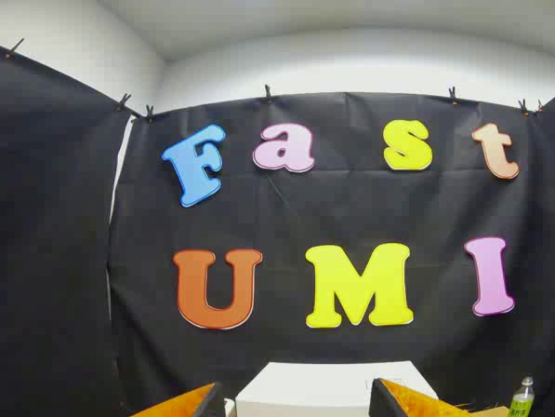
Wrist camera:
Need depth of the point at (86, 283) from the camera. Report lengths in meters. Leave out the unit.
0.824
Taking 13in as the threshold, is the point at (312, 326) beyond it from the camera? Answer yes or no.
yes
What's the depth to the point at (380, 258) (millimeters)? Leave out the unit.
882
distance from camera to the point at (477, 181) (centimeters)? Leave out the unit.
87.8
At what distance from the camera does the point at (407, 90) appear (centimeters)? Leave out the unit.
119.2
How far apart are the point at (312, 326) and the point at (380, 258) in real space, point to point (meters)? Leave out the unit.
0.324
